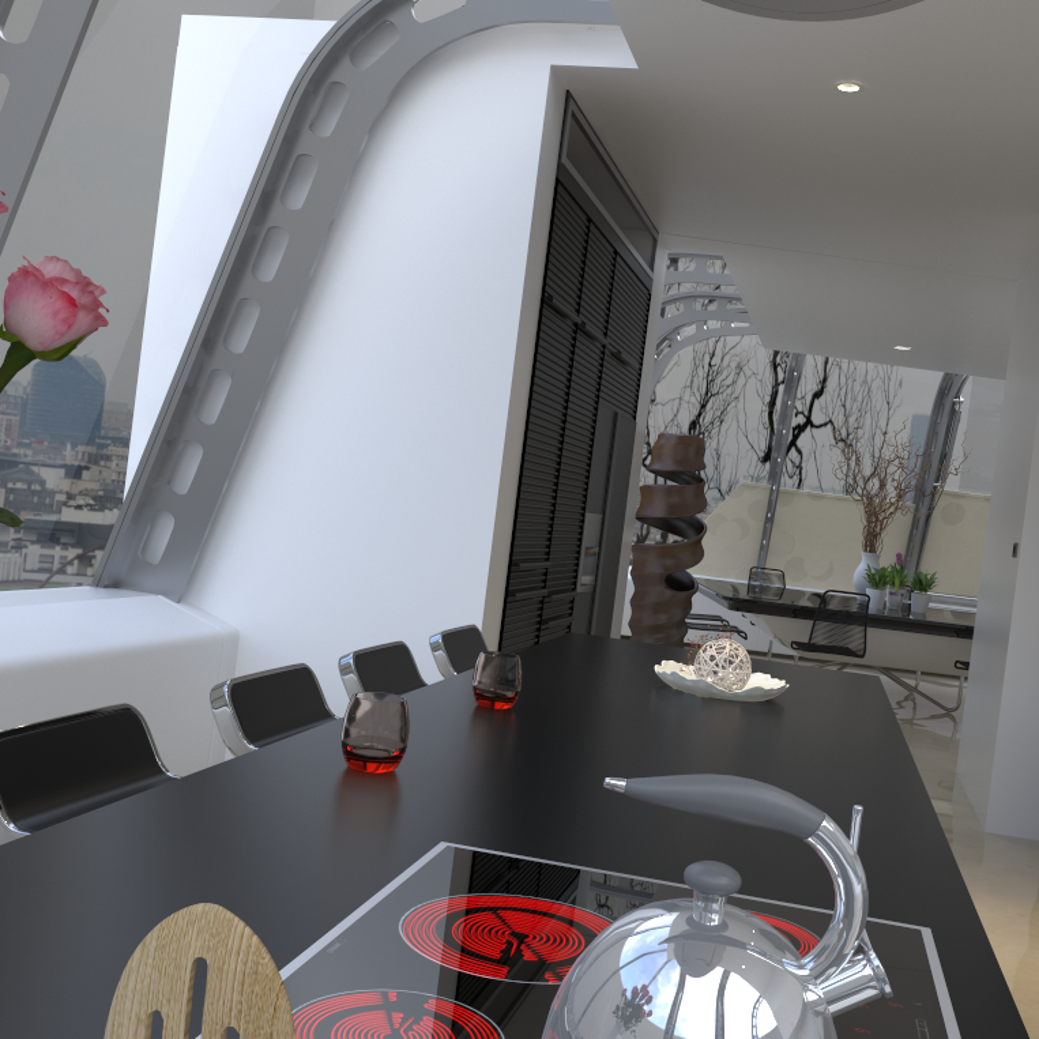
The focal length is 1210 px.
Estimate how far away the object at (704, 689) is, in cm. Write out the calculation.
Edge pixels: (654, 668), (787, 687)
True size ≈ 33.6 cm
Apparent size = √((787 − 654)² + (687 − 668)²) = 134 px
Depth = focal length × true size / apparent size = 1210 × 33.6 / 134 = 303.4 cm
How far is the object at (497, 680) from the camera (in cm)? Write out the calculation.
Edge pixels: (497, 651), (497, 709)
True size ≈ 11.4 cm
Apparent size = 709 − 651 = 58 px
Depth = focal length × true size / apparent size = 1210 × 11.4 / 58 = 237.8 cm
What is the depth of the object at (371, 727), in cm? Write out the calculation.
Edge pixels: (376, 692), (376, 773)
True size ≈ 11.7 cm
Apparent size = 773 − 692 = 81 px
Depth = focal length × true size / apparent size = 1210 × 11.7 / 81 = 174.8 cm
